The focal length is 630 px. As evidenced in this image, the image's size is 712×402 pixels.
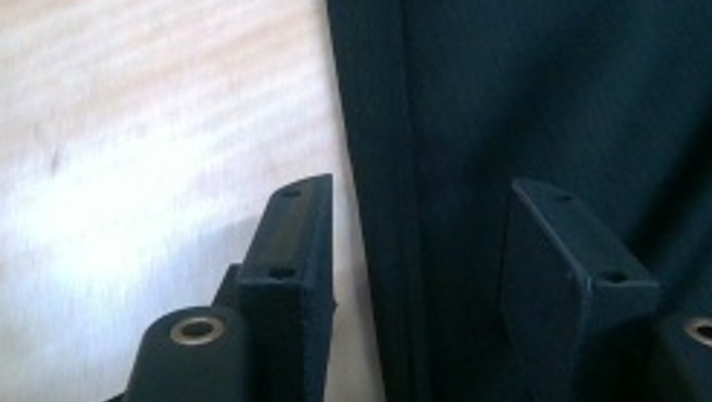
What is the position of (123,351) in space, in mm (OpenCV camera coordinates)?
(-41, 26, 109)

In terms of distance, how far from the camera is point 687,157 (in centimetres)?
13.1

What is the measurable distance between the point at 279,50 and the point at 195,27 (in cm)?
2.0

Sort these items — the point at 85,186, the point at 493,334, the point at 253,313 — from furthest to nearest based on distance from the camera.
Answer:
the point at 85,186 > the point at 493,334 > the point at 253,313

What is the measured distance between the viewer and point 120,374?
0.351 ft

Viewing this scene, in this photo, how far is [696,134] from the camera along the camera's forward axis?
13.4cm

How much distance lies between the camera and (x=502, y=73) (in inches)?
5.24

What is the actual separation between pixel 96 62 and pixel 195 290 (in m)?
0.056

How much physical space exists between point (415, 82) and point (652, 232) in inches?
2.16

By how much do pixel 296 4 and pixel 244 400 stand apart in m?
0.108

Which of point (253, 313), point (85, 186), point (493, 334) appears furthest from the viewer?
point (85, 186)

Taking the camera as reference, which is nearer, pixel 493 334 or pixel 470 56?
pixel 493 334

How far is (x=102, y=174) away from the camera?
0.123m

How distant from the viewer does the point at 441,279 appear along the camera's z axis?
0.106 meters

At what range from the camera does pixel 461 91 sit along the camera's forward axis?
0.423 feet

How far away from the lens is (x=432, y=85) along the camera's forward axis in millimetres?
129

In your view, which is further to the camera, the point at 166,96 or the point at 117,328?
the point at 166,96

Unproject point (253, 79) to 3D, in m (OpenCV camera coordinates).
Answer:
(-0.022, -0.026, 0.136)

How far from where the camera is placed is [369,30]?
0.135 metres

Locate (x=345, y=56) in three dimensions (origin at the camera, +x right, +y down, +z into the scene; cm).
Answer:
(-0.2, -3.1, 13.6)

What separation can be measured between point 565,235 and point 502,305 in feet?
0.076

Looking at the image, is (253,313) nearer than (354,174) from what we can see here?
Yes

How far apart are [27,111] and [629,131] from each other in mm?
124
